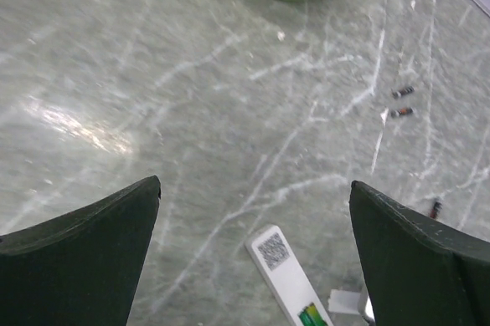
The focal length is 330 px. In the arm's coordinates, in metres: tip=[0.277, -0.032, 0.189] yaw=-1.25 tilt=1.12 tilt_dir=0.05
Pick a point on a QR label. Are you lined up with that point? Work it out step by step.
QR label: pixel (274, 252)
Spot straight below the gripper: (169, 193)
Gap right in the picture: about 0.100 m
Gap up in the picture: about -0.055 m
Picture right, in the arm's axes = (cos(yaw), sin(yaw)) = (cos(-1.25), sin(-1.25)) = (0.315, -0.949)
Picture up, in the arm's axes = (-sin(yaw), cos(yaw)) = (0.949, 0.315)
Move = gap right * picture right + gap up * picture up = 0.100 * (0.315, -0.949) + (-0.055) * (0.949, 0.315) = (-0.021, -0.112) m
New position = tip + move = (0.277, -0.032) + (-0.021, -0.112) = (0.256, -0.144) m
Length of the move = sqrt((-0.021)^2 + (-0.112)^2) = 0.114 m
Lined up (within 0.02 m)? 0.114 >= 0.02, so no
